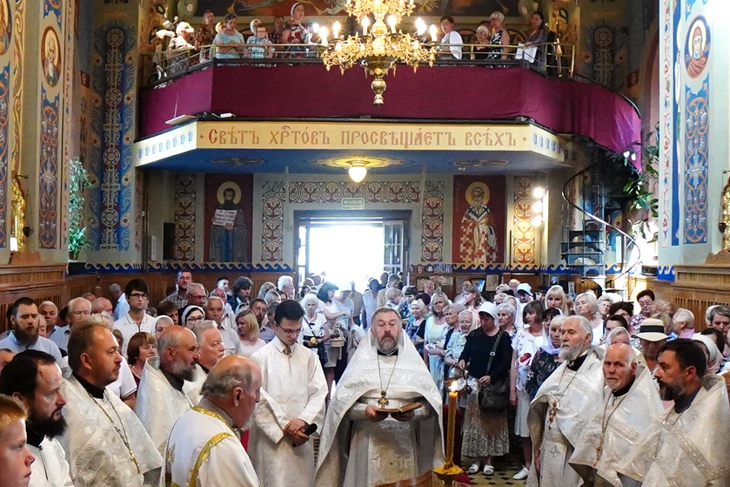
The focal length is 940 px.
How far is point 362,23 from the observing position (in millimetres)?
12320

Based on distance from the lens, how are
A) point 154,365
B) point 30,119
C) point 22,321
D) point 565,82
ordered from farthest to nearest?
point 565,82, point 30,119, point 22,321, point 154,365

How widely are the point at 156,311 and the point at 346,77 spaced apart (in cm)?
566

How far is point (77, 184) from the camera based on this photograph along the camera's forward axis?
16.6m

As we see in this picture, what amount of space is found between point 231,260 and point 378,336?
15.3 metres

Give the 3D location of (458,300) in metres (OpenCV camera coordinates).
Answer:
(1.58, 1.01, 16.19)

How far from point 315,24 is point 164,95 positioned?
3.67 meters

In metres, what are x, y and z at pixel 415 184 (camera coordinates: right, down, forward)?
(1.11, -1.27, 21.63)

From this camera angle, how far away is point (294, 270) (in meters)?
21.3

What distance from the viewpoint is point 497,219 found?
21.4m

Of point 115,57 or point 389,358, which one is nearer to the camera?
point 389,358

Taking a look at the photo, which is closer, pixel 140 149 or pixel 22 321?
pixel 22 321

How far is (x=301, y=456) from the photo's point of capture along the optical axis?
6.30 metres

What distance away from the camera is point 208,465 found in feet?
10.9

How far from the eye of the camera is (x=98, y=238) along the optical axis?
18540mm

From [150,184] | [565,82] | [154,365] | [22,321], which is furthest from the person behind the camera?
[150,184]

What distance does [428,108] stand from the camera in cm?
1684

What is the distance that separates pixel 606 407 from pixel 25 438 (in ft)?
11.9

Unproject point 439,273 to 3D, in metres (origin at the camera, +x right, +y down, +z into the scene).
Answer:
(1.63, 0.70, 21.00)

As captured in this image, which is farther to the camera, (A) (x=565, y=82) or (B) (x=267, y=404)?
(A) (x=565, y=82)

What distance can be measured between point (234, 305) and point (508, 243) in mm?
7594

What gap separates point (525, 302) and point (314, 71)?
571cm

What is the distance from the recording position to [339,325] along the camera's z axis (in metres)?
12.4
